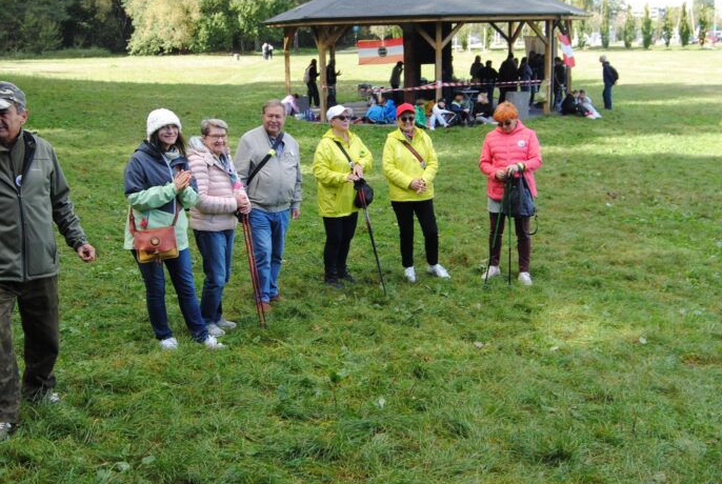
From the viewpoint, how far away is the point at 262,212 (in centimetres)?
744

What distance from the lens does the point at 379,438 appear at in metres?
5.02

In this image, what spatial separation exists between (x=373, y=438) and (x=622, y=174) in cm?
1123

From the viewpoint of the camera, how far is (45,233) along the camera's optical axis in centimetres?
485

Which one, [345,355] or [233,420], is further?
[345,355]

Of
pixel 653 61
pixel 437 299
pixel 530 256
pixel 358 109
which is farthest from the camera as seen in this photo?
pixel 653 61

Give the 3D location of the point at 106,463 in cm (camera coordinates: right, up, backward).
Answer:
(-133, -116, -461)

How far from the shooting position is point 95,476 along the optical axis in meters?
4.43

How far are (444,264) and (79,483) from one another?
18.5 feet

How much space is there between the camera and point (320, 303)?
786cm

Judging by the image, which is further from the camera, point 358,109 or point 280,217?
point 358,109

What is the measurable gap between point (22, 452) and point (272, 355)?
85.4 inches

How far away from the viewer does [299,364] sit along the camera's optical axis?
623 cm

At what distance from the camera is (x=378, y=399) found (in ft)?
18.5

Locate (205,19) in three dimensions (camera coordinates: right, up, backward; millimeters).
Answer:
(-11456, 16434, -64499)

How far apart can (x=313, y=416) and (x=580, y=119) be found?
63.7ft

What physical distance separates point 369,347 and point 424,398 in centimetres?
110

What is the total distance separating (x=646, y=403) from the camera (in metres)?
5.74

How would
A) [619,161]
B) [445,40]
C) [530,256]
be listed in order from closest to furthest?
[530,256]
[619,161]
[445,40]

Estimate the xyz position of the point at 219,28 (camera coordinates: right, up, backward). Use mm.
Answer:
(-10367, 15616, -64078)

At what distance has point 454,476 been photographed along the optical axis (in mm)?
4647

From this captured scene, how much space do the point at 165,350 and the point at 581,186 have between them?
9.21 m

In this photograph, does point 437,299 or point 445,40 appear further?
point 445,40
